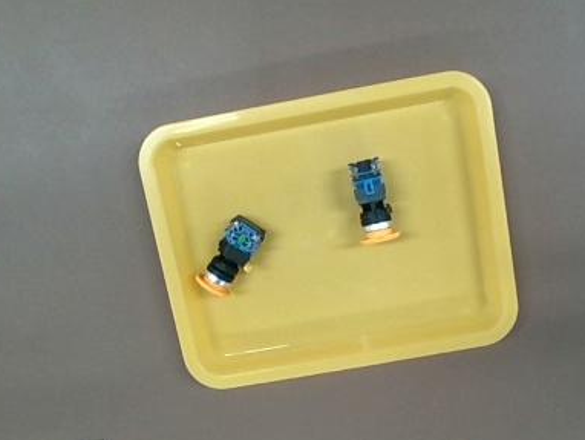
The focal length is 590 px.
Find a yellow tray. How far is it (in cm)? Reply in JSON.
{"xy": [325, 302], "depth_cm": 60.4}
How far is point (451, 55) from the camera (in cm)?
56.0
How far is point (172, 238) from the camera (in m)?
0.575
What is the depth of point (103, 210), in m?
0.594
